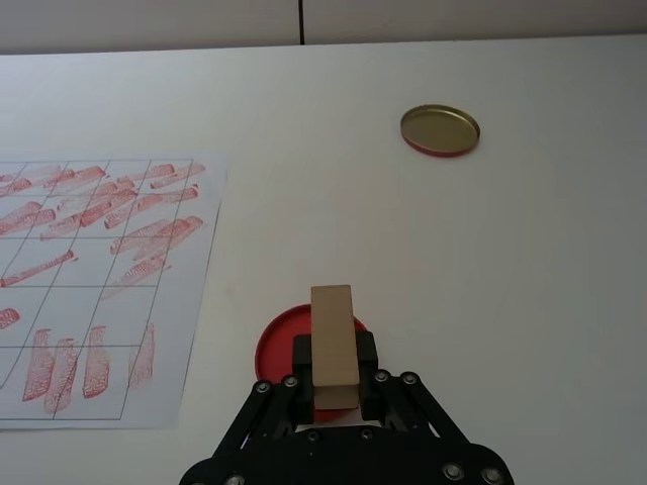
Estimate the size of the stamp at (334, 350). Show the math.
Actual size ≈ 5.1 cm
Edge pixels: (331, 285), (337, 409)
Size in pixels = √((337 − 331)² + (409 − 285)²) = 124 px
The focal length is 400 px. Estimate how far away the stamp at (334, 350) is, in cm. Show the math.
Depth = focal length × actual size ÷ size in pixels = 400 × 5.1 ÷ 124 = 16.5 cm
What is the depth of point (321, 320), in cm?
16.6
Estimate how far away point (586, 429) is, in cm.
20.1
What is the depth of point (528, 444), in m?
0.20
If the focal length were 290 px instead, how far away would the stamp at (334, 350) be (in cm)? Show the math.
Depth = focal length × actual size ÷ size in pixels = 290 × 5.1 ÷ 124 = 11.9 cm
